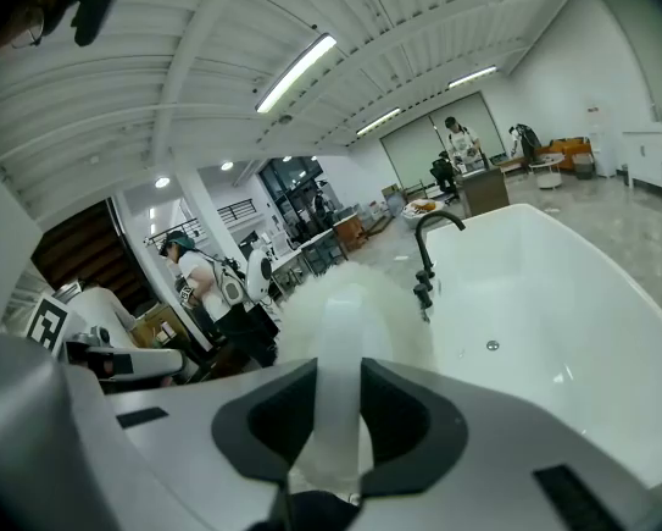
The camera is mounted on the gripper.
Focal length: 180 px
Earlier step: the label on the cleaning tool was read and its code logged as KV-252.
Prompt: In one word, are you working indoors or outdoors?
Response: Indoors

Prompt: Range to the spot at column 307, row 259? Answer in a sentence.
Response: The camera is separated from the spot at column 307, row 259 by 10.7 ft.

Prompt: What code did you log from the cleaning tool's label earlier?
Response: The code I logged was KV-252.

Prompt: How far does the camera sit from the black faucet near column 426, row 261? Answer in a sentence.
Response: The camera sees the black faucet near column 426, row 261 at a depth of 2.5 ft.

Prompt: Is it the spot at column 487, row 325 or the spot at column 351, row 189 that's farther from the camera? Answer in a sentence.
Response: Of the spot at column 487, row 325 and the spot at column 351, row 189, the more distant from the viewpoint is the spot at column 351, row 189.

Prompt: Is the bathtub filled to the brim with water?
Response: No, the bathtub is not full of water.

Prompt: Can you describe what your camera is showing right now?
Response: My gripper is holding a white-handled object with a fluffy, pale head next to a white bathtub with a black faucet, while people move about in a large white room behind it.

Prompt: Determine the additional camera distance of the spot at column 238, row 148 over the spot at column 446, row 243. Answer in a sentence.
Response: The depth of the spot at column 238, row 148 exceeds that of the spot at column 446, row 243 by 5.1 ft.

